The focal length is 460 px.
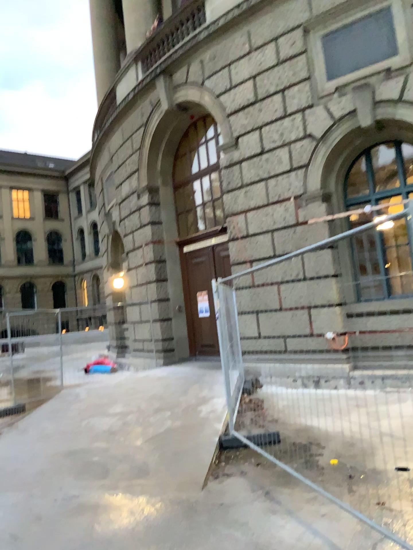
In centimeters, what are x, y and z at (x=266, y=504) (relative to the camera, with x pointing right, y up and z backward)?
(48, -184, -356)

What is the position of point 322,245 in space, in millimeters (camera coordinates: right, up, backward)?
(815, 168, -3182)

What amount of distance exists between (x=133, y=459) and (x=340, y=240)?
327 cm

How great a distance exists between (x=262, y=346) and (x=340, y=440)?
4.48 feet

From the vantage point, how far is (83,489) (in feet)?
13.4

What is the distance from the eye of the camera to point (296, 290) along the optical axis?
363cm

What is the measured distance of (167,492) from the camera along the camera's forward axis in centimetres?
396

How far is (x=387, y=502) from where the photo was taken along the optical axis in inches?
121

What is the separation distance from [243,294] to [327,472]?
80.0 inches

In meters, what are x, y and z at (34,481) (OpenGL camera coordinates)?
(-1.62, -2.01, -4.32)

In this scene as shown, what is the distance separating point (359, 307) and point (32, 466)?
12.3 feet

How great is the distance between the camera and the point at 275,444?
4227mm

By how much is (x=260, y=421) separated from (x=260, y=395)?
10.1 inches

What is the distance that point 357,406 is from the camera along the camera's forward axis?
2932mm

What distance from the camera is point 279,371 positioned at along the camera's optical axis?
4.01 metres

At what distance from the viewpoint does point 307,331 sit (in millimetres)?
3467

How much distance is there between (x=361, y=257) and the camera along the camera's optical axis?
2787 mm
